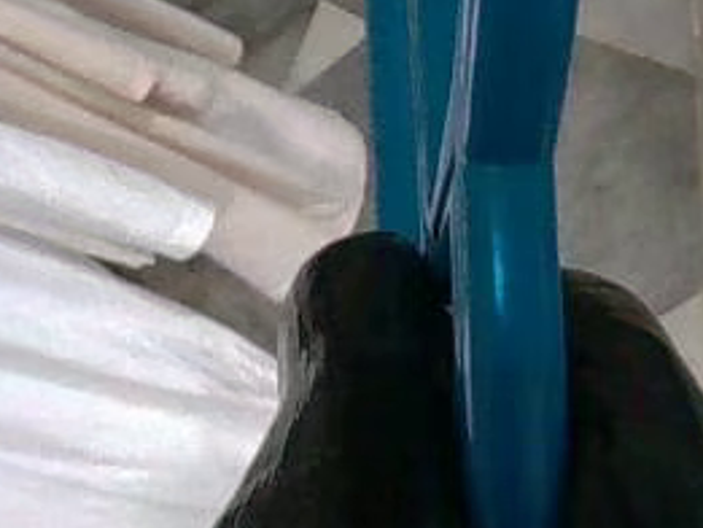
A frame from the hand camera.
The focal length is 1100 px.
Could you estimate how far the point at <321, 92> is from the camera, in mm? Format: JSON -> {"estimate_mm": 1170}
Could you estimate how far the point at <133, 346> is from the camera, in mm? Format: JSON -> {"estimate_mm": 729}
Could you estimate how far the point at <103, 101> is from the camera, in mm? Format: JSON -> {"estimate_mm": 768}
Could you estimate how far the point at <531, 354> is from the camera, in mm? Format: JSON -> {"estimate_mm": 66}
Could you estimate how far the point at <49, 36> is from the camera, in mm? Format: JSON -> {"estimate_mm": 733}
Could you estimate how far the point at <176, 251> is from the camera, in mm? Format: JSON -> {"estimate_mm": 698}
